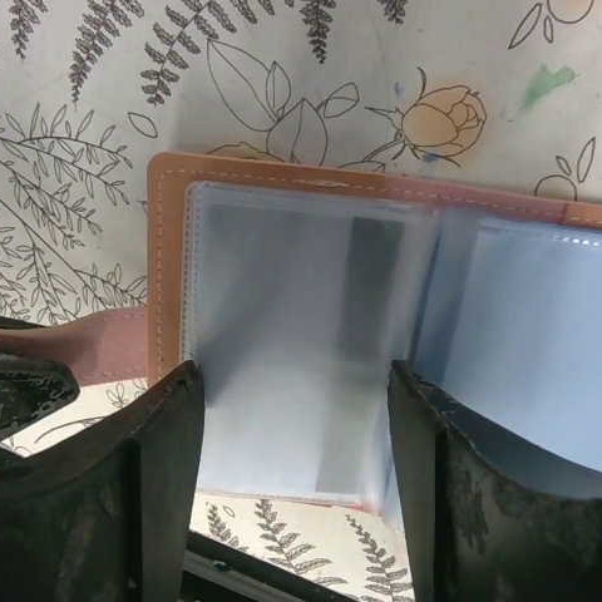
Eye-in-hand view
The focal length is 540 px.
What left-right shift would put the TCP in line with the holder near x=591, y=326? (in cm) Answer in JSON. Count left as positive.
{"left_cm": -7.2}

